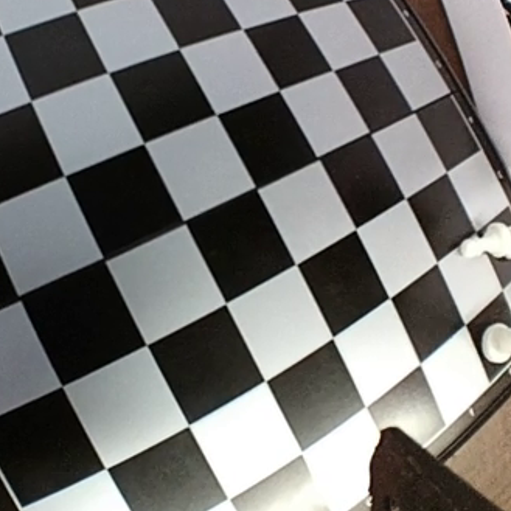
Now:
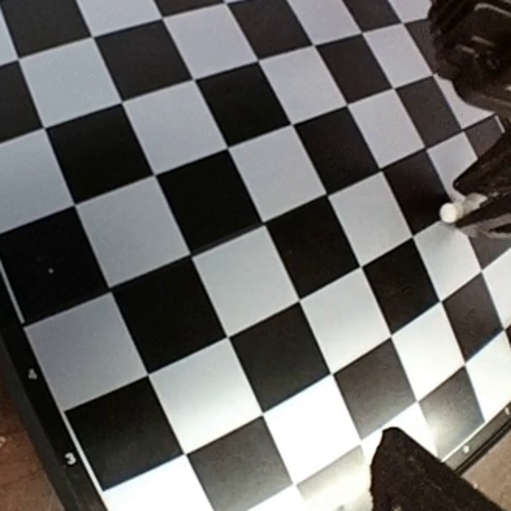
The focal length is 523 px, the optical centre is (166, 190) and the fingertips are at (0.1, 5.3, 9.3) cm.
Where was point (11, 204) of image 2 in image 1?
out of view
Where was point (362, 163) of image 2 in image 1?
[297, 153]
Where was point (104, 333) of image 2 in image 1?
[15, 343]
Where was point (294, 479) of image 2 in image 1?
[228, 493]
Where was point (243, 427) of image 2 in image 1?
[167, 441]
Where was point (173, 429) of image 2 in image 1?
[92, 443]
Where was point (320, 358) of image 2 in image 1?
[252, 364]
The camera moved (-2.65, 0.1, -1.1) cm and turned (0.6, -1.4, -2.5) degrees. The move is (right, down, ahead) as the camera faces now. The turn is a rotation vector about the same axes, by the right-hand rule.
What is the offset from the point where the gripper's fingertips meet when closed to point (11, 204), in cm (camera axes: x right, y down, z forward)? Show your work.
Match in image 1: out of view, so can't triangulate
Depth by eye: about 17.9 cm
Right of the camera: about -5.5 cm
Down from the camera: about 0.5 cm
From the fingertips = (right, down, depth) - fingertips = (-5.5, 0.5, 17.9) - (0.1, 5.3, 9.3) = (-5.6, -4.8, 8.6) cm
Is that point where the fingertips would close? no
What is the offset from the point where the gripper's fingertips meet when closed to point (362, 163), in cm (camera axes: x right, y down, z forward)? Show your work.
Match in image 1: (297, 153)
Lens distortion: too large to triangulate
Depth by eye: about 21.3 cm
Right of the camera: about 8.4 cm
Down from the camera: about -1.2 cm
From the fingertips = (right, down, depth) - fingertips = (8.4, -1.2, 21.3) - (0.1, 5.3, 9.3) = (8.3, -6.5, 12.0) cm
Is that point where the fingertips would close? no
